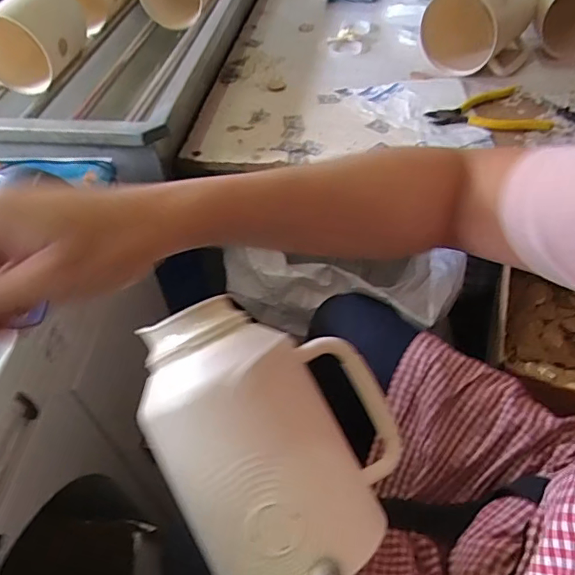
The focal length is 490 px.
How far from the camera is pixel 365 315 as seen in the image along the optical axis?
664mm

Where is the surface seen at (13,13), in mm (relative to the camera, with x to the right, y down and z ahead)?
(-449, -450, 805)

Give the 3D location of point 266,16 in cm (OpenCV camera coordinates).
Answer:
(-4.7, -60.1, 108.8)

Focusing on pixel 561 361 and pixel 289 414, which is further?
pixel 561 361

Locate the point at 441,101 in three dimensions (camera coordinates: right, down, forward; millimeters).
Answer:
(253, -305, 805)

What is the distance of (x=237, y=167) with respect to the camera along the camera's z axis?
721 mm

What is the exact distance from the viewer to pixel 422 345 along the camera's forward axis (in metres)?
0.587

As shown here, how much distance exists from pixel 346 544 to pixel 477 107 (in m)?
0.685

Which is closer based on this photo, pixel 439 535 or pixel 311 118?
pixel 439 535

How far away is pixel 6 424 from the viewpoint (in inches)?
17.22

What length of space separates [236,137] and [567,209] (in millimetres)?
562

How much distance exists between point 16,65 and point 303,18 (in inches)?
22.73

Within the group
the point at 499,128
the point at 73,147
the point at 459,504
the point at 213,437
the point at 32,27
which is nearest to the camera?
the point at 213,437

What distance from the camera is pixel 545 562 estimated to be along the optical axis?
287 millimetres

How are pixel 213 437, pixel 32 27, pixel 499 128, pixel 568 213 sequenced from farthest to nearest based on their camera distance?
pixel 32 27
pixel 499 128
pixel 213 437
pixel 568 213

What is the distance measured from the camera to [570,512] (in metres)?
0.271

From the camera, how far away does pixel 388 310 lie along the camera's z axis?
2.233 feet

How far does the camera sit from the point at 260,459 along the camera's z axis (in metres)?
0.333

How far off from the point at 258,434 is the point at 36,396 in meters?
0.273

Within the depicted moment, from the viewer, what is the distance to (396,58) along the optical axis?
92.9cm

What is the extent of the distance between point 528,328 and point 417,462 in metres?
0.420

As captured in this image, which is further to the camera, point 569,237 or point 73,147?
point 73,147

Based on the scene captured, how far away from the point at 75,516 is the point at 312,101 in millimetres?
707
